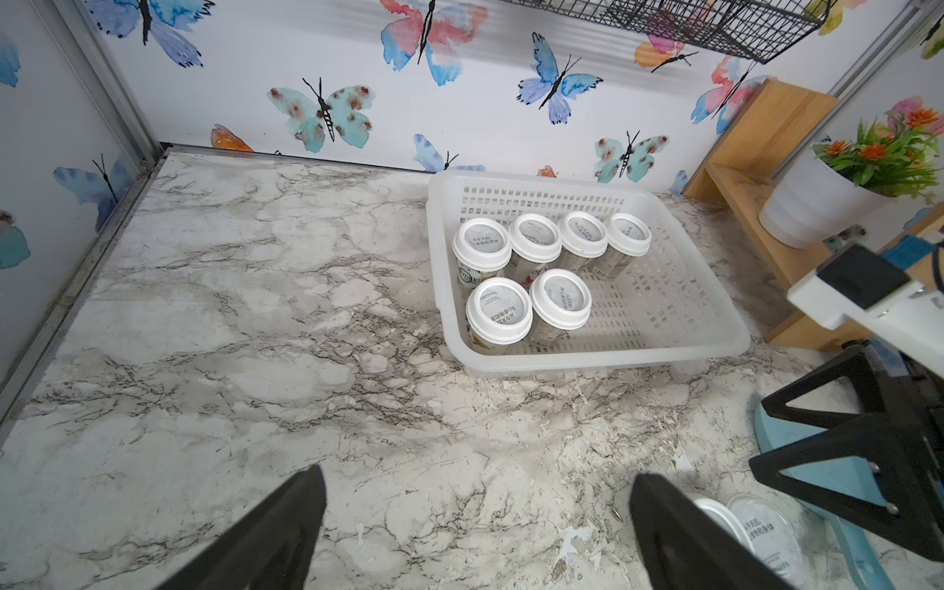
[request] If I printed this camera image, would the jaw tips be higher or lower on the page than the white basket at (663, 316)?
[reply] lower
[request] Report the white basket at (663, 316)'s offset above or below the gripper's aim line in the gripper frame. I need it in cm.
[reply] down 12.4 cm
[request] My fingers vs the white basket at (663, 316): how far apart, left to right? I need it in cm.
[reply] right 24.5 cm
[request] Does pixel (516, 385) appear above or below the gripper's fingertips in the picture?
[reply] above
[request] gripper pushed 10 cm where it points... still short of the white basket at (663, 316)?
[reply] yes
